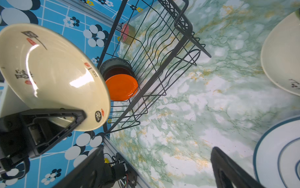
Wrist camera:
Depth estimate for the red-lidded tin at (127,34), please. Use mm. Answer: 581 millimeters
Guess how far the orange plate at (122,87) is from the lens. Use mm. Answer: 517 millimeters
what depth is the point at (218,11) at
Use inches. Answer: 11.2 inches
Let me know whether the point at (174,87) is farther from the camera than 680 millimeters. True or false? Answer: false
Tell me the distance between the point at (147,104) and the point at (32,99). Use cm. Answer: 34.9 centimeters
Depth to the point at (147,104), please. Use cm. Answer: 48.9 centimeters
